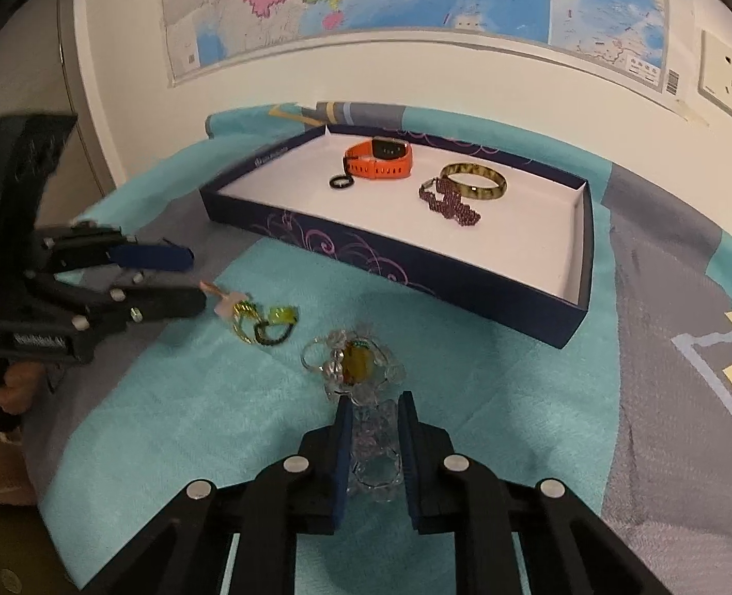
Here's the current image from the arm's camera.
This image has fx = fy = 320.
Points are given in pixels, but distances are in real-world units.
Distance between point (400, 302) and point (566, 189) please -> Approximately 20.9 centimetres
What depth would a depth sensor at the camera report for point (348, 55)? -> Approximately 34.4 centimetres
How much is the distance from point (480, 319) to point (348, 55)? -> Approximately 40.3 centimetres
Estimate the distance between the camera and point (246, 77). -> Approximately 44.5 centimetres
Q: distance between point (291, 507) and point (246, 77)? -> Approximately 62.7 centimetres
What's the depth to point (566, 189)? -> Approximately 24.0 centimetres
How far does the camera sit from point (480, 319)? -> Approximately 16.1 centimetres
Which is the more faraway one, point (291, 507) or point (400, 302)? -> Point (400, 302)
